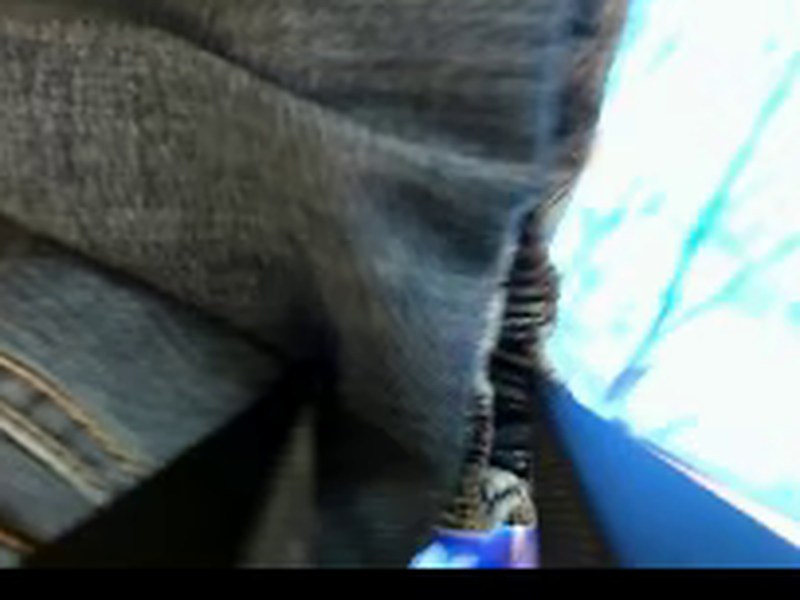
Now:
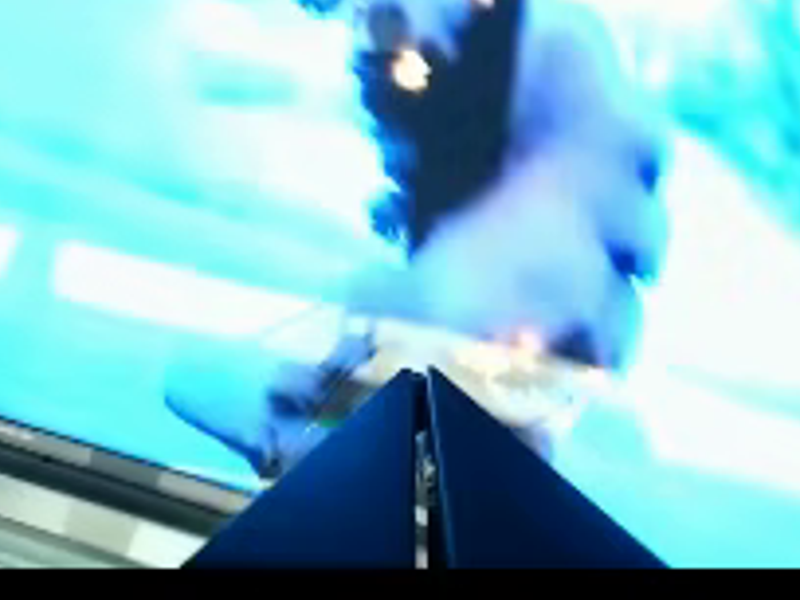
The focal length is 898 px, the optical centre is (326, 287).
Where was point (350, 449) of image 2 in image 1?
on the gripper
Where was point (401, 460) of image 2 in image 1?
on the gripper
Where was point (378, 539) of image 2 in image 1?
on the gripper
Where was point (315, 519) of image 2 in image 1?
on the gripper
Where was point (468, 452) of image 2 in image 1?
on the gripper
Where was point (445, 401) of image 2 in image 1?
on the gripper
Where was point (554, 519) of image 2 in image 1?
on the gripper
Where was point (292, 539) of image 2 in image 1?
on the gripper
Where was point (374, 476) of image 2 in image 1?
on the gripper
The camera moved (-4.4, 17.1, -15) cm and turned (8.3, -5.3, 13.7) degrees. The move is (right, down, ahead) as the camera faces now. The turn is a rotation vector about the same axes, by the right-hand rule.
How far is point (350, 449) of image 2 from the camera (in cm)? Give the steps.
Same point in image 1: it moves with the camera, so can't triangulate
Depth by eye ≈ 12.7 cm
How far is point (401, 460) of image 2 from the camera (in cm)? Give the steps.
Same point in image 1: it moves with the camera, so can't triangulate
Depth by eye ≈ 12.7 cm
